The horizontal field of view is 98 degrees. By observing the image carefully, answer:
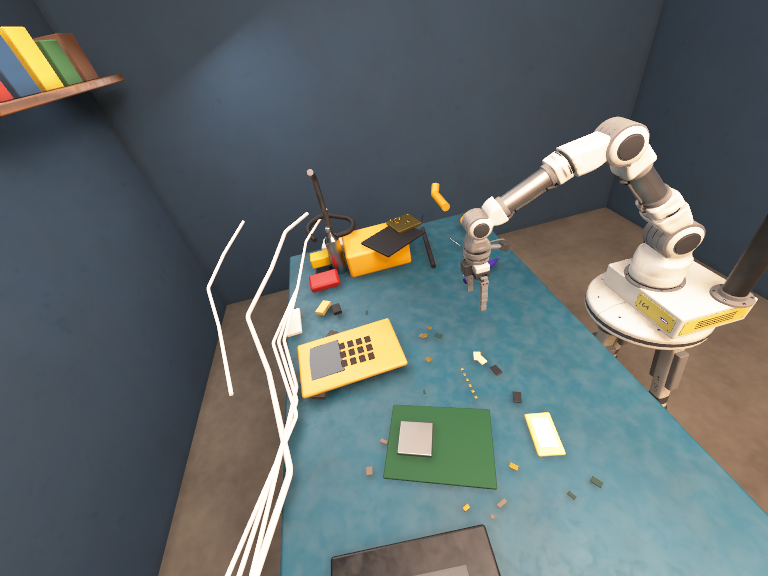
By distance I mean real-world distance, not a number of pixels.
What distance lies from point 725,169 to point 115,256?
11.117ft

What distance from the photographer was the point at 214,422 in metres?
1.914

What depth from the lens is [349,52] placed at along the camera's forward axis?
189.8cm

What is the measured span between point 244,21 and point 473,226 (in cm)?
180.5

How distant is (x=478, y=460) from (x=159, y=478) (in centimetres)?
152.5

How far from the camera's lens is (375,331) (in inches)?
45.86

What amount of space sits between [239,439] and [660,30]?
355.2 cm

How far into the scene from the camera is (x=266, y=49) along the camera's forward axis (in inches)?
71.44

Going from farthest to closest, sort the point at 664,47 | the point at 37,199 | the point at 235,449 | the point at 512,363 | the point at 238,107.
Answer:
1. the point at 664,47
2. the point at 238,107
3. the point at 235,449
4. the point at 37,199
5. the point at 512,363

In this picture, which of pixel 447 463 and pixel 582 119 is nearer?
pixel 447 463

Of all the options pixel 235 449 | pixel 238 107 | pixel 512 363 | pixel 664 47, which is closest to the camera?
pixel 512 363

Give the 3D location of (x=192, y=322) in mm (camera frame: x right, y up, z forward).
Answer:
(-1242, -224, 2165)

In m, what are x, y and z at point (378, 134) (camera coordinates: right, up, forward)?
(-0.036, 1.009, 2.195)

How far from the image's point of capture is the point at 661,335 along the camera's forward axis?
3.129 feet

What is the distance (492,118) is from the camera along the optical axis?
2.282 m

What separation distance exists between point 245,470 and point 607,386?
1.640 metres

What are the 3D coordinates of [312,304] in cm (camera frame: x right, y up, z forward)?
(-29.9, -6.9, 139.6)

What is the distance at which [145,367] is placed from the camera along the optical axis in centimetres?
163.4

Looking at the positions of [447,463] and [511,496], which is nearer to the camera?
[511,496]

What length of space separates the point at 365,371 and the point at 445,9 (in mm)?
2039

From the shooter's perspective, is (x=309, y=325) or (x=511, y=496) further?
(x=309, y=325)

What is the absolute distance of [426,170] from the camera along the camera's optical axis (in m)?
2.409

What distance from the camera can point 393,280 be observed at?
143.0 centimetres
